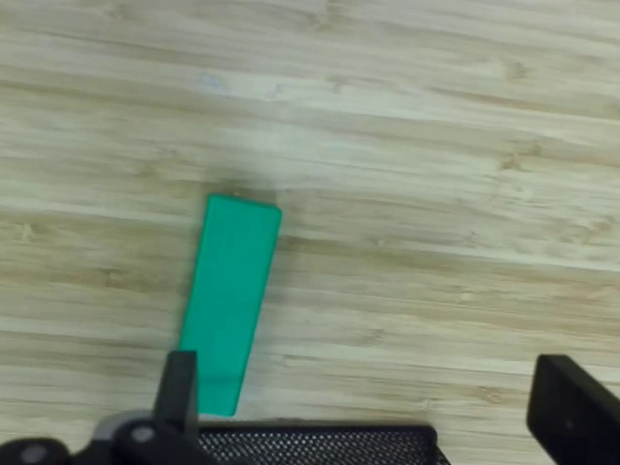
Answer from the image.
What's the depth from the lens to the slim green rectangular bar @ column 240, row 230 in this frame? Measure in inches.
9.2 in
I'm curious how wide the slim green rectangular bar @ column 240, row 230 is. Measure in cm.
2.8 cm
